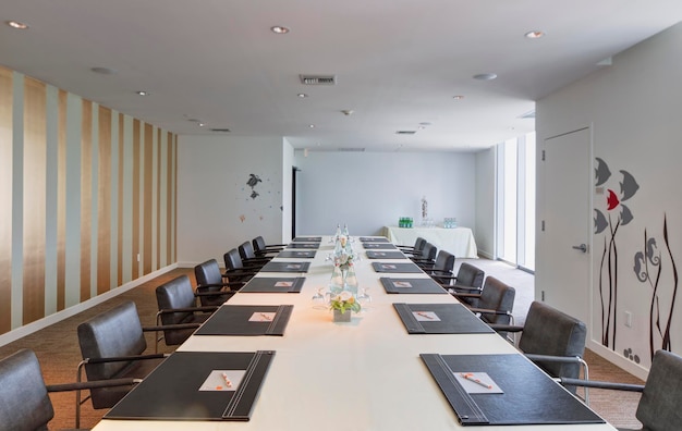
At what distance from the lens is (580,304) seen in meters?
4.31

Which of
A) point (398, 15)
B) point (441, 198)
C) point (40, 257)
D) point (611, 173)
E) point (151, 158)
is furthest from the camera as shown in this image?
point (441, 198)

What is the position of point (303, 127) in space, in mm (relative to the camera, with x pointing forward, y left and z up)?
(7277, 635, 1482)

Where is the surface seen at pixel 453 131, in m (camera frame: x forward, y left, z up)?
(7.57, -1.98, 1.48)

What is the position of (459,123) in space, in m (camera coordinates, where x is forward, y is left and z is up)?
(6.83, -1.87, 1.46)

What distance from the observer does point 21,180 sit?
4281 mm

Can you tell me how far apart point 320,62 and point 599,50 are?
7.54 feet

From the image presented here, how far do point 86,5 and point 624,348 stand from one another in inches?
188

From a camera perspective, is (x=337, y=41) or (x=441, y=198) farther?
(x=441, y=198)

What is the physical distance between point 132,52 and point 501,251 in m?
8.36

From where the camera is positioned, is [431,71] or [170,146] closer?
[431,71]

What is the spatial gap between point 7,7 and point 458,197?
380 inches

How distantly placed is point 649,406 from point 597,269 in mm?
2798

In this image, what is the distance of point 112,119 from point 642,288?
6481 millimetres

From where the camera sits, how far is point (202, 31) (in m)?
3.14

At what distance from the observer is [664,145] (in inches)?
126

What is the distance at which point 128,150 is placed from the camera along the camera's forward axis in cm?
649

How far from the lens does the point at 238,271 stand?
4.36m

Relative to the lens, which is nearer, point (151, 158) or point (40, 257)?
point (40, 257)

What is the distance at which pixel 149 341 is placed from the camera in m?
4.15

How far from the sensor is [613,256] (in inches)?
149

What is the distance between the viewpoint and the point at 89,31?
316 cm

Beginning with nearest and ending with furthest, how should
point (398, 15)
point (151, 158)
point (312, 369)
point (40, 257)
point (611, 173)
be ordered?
point (312, 369)
point (398, 15)
point (611, 173)
point (40, 257)
point (151, 158)
